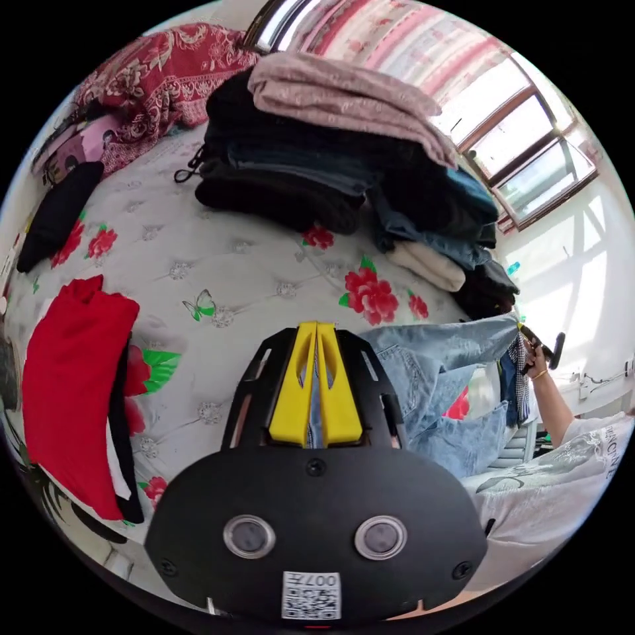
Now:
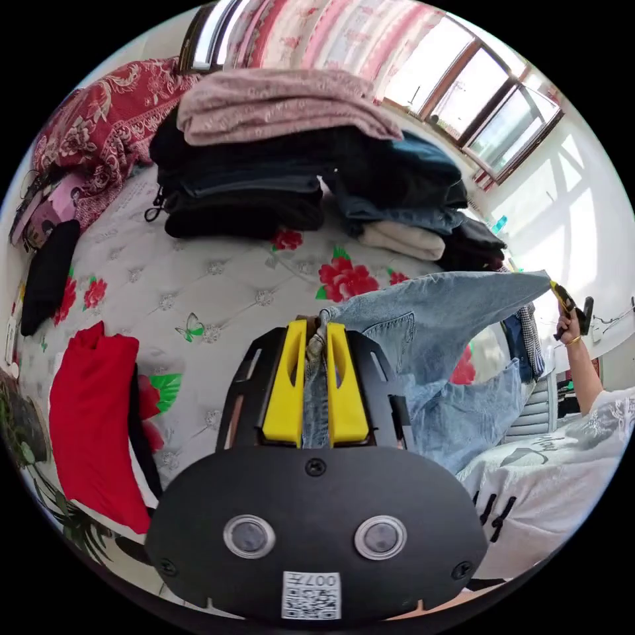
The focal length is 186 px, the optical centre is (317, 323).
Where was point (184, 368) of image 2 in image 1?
[185, 348]
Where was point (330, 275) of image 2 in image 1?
[355, 283]
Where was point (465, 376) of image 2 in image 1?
[460, 411]
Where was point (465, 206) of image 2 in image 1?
[493, 246]
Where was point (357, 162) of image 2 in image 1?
[408, 179]
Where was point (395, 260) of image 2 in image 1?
[416, 283]
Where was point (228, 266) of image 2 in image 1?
[254, 249]
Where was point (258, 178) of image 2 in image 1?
[307, 167]
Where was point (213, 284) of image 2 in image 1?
[235, 264]
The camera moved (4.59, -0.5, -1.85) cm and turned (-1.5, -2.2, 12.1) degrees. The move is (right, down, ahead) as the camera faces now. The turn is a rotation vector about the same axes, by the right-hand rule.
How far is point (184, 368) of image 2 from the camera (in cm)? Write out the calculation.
In image 1: (185, 348)
Lens distortion: too large to triangulate
Estimated depth ≈ 24.5 cm
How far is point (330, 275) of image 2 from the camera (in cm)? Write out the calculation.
In image 1: (355, 283)
Lens distortion: small
Without the rotation = (355, 283) rotated by (1.5, 2.2, -12.1) degrees = (353, 270)
Parallax in x = 353 - 330 = 23 px
Pixels from centre = 353 - 317 = 36 px
Depth = (focal length × move right - pixels from centre × move ahead) / parallax = (186 × 4.59 - 36 × (-1.85)) / 23 = (853.74 - (-66.6)) / 23 = 920.34 / 23 = 40.0 cm
